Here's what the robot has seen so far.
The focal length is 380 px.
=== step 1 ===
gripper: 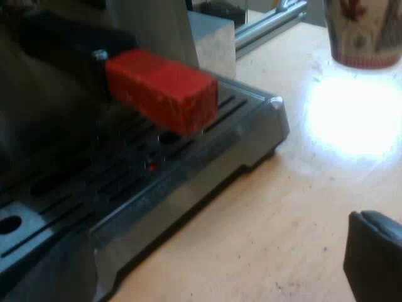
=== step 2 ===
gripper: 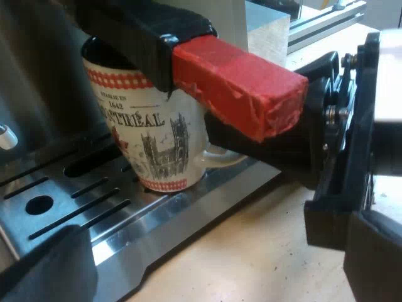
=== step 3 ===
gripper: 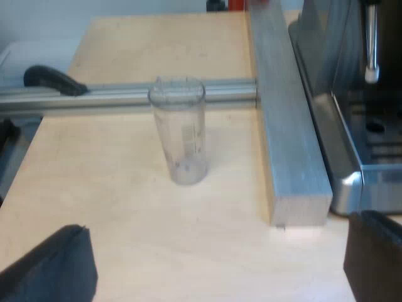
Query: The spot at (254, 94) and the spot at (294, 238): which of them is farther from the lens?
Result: spot at (254, 94)
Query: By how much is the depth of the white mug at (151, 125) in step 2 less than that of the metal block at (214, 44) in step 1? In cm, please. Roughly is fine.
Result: 25
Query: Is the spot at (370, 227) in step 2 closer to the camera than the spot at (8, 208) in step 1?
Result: Yes
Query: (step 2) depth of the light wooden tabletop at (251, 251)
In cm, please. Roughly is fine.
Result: 29
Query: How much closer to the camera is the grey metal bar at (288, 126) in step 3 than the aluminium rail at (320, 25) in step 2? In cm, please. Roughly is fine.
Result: 18
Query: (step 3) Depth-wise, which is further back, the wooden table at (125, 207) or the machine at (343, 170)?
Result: wooden table
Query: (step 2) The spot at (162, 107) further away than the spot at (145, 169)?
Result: No
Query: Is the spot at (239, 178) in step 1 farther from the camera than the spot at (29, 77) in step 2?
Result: Yes
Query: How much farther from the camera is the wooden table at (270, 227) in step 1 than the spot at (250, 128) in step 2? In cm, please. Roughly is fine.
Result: 21
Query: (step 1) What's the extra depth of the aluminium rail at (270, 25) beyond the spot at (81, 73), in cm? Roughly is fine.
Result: 45
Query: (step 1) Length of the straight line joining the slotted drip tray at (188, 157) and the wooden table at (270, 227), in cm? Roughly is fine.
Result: 9
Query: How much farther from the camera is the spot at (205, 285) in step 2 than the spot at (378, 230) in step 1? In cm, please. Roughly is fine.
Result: 17
